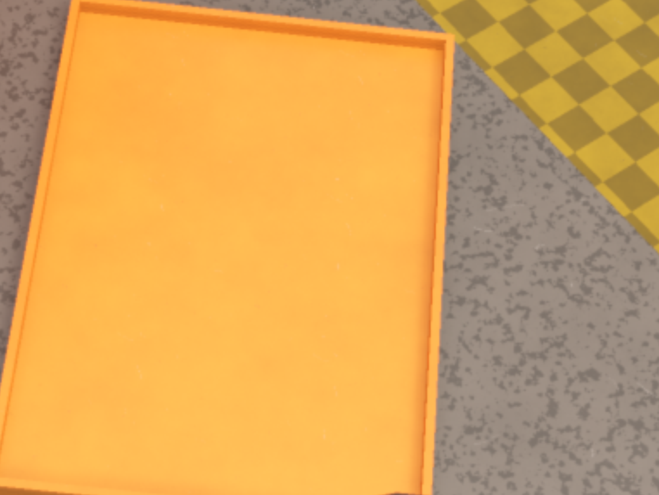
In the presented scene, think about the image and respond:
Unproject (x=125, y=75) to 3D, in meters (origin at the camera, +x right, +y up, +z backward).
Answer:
(-0.110, 0.093, -1.081)

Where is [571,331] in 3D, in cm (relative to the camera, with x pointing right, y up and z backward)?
(12.3, -4.3, -101.8)

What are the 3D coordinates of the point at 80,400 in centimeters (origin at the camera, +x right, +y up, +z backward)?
(-12.1, -7.5, -96.9)

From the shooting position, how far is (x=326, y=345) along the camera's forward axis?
998 millimetres

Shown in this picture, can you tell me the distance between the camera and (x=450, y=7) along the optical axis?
2337 mm

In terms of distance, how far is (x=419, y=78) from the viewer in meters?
1.10

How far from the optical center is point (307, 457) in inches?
37.87

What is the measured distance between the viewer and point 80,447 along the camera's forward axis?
37.59 inches

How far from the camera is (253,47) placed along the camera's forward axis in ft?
3.60

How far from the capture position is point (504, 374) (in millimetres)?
1000

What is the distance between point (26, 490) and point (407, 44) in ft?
1.11

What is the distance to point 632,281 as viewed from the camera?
1038 mm

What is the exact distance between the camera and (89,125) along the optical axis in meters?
1.06
